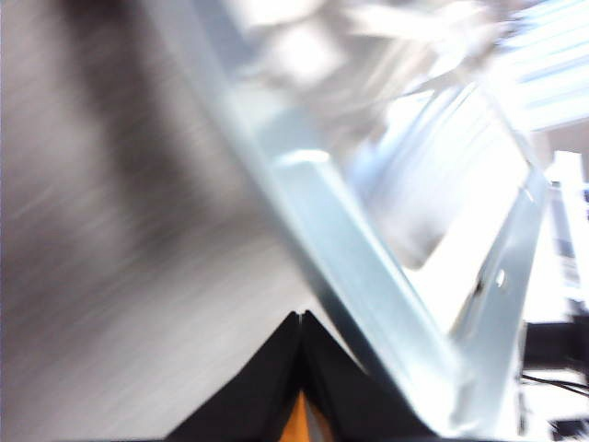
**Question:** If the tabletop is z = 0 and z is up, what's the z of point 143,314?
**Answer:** 0.0in

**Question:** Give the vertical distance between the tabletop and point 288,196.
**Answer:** 1.1in

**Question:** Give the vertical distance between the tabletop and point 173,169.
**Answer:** 0.0in

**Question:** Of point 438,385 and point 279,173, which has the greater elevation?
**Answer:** point 438,385

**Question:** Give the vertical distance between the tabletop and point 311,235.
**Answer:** 1.3in

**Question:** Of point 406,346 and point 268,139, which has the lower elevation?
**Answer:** point 268,139

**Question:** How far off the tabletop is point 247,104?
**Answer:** 0.7in

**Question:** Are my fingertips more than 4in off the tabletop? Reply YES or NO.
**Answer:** NO

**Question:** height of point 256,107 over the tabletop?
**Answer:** 0.7in

